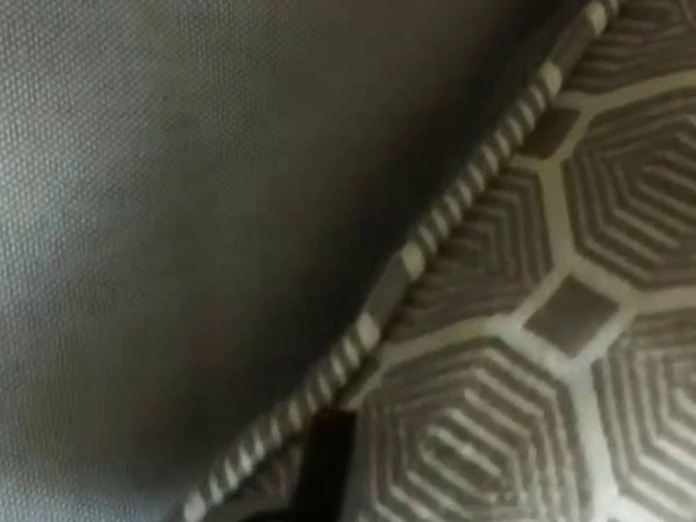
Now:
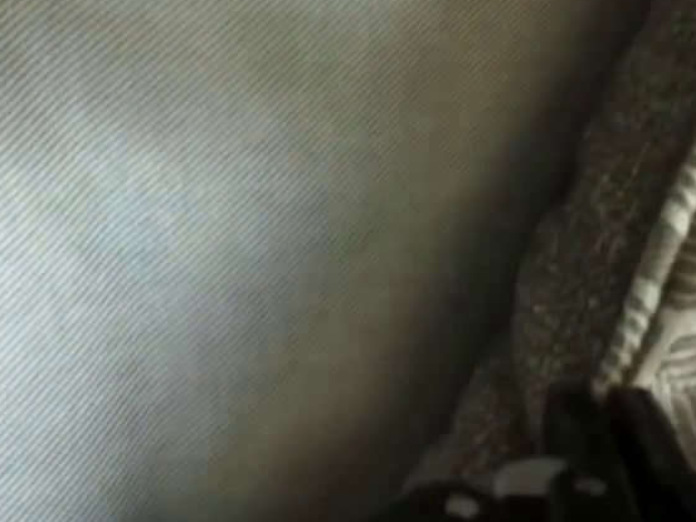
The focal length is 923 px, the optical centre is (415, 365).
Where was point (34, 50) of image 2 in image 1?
out of view
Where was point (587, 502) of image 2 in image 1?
on the gripper
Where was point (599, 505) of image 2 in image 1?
on the gripper
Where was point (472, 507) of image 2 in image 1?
on the gripper
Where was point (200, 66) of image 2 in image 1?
out of view
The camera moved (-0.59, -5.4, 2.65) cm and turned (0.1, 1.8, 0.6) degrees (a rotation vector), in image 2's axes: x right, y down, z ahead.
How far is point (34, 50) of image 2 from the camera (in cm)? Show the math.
Match in image 1: out of view, so can't triangulate
Depth by eye ~ 17.6 cm
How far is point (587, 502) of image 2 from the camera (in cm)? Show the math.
Match in image 1: it moves with the camera, so can't triangulate
Depth by eye ~ 12.4 cm
